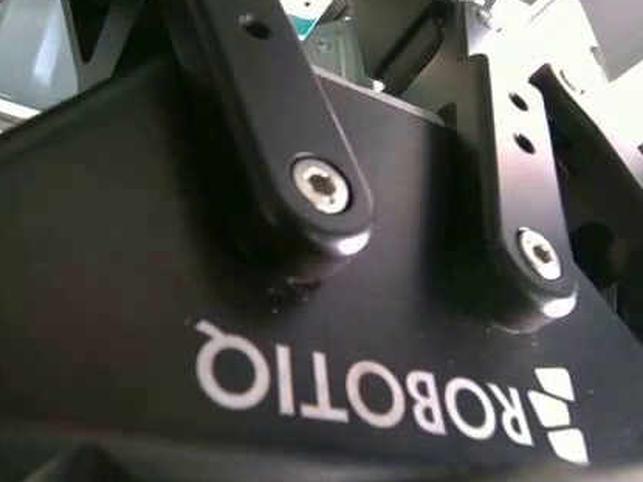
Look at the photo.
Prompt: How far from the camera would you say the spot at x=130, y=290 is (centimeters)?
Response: approximately 6.4 centimeters

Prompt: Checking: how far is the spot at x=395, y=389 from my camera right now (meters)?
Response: approximately 0.074 meters

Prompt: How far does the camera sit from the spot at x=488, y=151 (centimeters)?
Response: approximately 9.9 centimeters

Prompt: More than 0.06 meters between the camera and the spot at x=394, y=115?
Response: yes

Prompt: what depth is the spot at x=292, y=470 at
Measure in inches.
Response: approximately 2.5 inches

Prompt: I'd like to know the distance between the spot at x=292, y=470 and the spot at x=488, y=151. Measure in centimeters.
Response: approximately 5.9 centimeters

